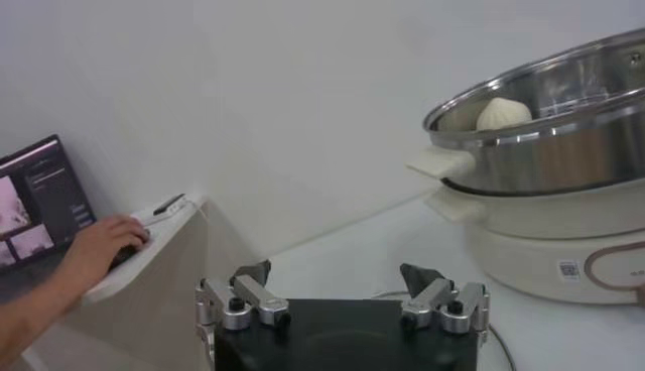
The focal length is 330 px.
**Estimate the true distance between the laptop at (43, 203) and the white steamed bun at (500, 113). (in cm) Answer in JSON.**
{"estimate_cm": 92.8}

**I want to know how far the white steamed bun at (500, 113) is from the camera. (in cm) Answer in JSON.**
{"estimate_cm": 46.7}

